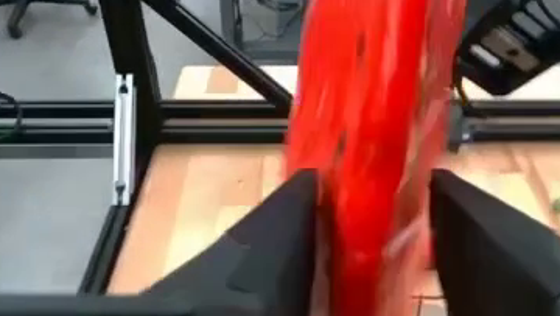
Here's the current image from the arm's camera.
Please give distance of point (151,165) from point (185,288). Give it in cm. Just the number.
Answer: 60.8
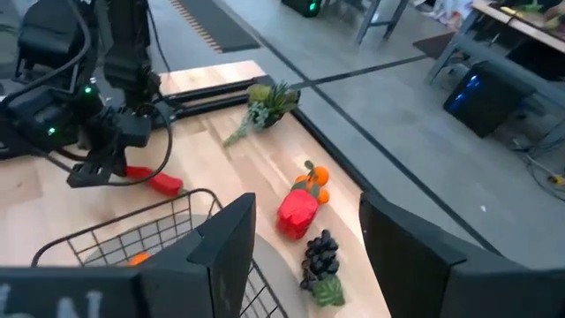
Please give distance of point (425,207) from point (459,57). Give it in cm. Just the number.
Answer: 210.8
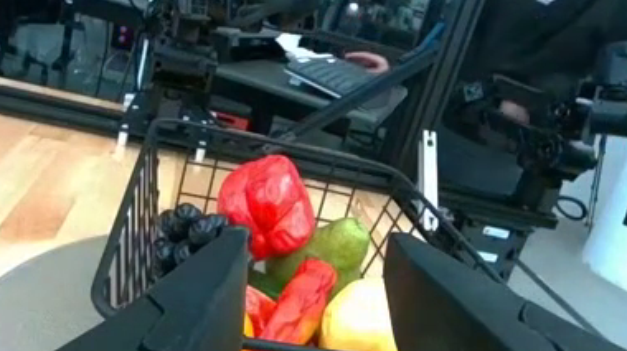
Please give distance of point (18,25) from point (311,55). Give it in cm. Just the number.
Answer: 223.6
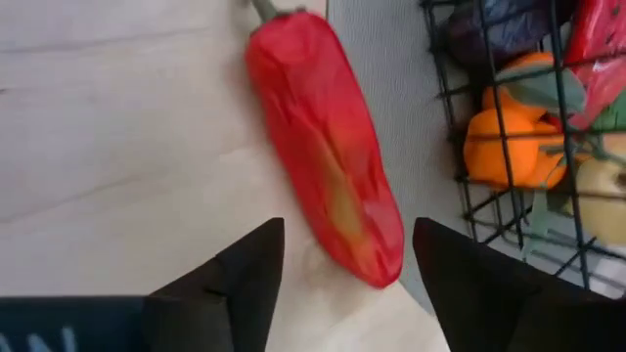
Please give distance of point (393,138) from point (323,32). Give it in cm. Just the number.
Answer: 8.1
